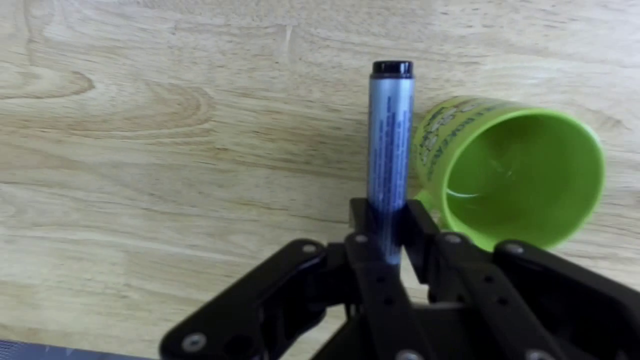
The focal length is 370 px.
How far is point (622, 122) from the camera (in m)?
0.27
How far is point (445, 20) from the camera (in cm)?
25.8
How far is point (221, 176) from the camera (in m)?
0.30
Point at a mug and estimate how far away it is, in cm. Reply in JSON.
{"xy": [507, 155], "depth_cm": 27.2}
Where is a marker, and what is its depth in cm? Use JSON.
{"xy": [392, 74], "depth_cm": 14.4}
